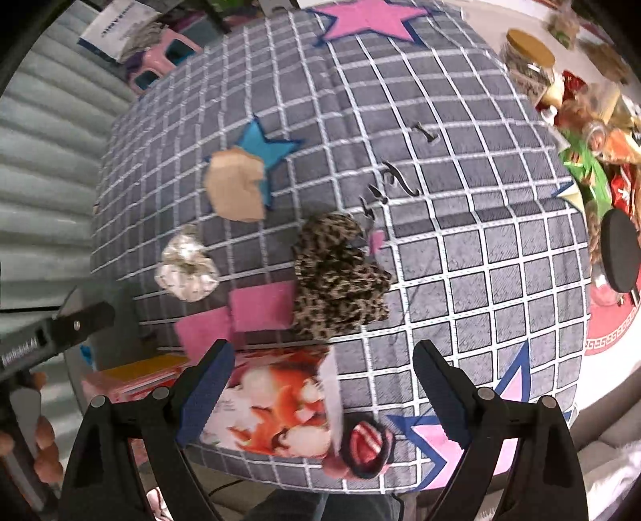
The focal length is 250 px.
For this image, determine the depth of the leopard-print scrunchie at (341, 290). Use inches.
Approximately 7.5 inches.
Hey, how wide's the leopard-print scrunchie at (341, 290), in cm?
I'd put it at 7.9 centimeters.
